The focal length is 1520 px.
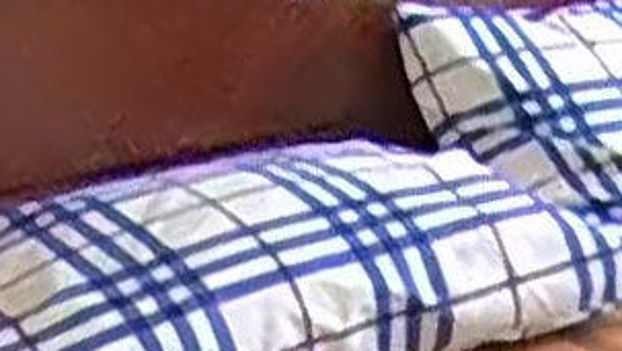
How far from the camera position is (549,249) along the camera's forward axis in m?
1.233

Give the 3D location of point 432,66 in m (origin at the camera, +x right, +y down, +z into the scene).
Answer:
(0.120, -0.107, 1.497)

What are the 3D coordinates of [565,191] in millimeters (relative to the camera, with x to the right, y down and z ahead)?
(239, 15, 1415)

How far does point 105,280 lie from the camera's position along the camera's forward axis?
1.118 meters

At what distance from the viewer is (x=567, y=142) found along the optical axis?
1.457m

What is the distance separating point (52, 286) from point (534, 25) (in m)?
0.672

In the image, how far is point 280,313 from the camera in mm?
1108

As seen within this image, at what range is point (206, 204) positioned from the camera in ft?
3.961

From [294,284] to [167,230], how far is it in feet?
0.375

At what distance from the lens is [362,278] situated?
1158mm

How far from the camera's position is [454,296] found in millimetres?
1172

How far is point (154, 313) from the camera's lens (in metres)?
1.077

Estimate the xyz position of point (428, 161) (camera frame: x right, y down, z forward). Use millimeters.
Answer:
(102, -13, 1322)

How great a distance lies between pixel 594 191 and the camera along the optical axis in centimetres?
142.5
